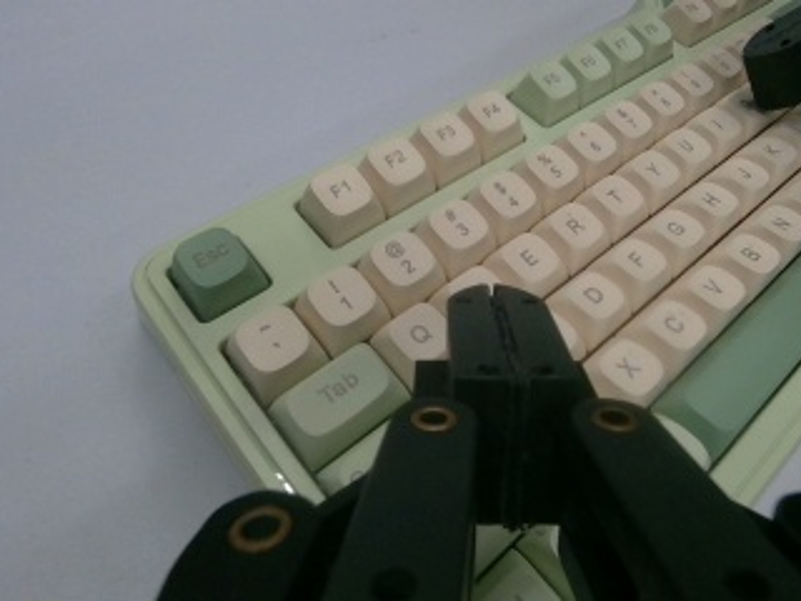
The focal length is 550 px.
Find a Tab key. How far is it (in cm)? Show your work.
Position in the image: (339, 396)
Edge pixels: (289, 442), (385, 365)
Apparent size = sqrt((385 - 289)**2 + (442 - 365)**2) = 123 px
True size ~ 2.6 cm
Depth = focal length * true size / apparent size = 550 * 2.6 / 123 = 11.6 cm
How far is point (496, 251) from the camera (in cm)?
14.6
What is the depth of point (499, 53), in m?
0.26
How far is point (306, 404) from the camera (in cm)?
11.7
